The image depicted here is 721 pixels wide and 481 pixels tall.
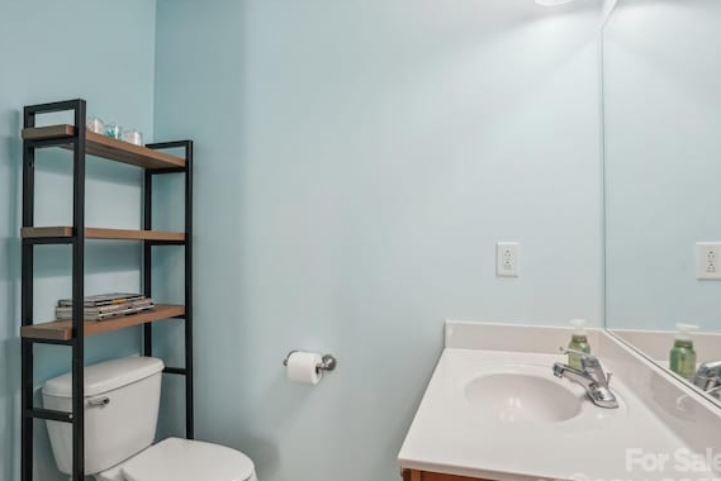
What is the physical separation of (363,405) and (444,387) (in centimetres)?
61

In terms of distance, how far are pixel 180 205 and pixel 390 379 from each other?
4.09ft

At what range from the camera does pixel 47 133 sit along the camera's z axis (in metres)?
1.25

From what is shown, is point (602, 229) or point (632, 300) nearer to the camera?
point (632, 300)

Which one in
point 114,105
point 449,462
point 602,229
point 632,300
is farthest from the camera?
point 114,105

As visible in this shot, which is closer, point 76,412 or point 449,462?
point 449,462

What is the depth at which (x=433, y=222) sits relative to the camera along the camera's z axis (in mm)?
1558

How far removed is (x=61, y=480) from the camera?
143 centimetres

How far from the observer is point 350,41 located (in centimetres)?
168

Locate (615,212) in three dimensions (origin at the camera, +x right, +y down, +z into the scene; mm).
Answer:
(833, -92, 1326)

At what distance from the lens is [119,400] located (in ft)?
4.71

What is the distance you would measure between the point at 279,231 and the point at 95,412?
36.9 inches

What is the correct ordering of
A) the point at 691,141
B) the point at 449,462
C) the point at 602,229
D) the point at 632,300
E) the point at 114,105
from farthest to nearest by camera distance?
the point at 114,105
the point at 602,229
the point at 632,300
the point at 691,141
the point at 449,462

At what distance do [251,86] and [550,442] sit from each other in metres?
1.72

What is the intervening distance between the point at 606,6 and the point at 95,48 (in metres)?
1.94

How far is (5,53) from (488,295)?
1841 mm

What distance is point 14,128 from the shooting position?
1306 millimetres

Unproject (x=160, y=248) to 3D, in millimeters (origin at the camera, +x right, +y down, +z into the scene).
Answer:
(-957, 41, 1876)

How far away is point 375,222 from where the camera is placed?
5.30 ft

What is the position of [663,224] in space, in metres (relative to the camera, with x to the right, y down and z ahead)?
(0.77, -0.04, 1.04)

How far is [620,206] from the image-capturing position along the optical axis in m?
1.29

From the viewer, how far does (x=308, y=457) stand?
1661mm
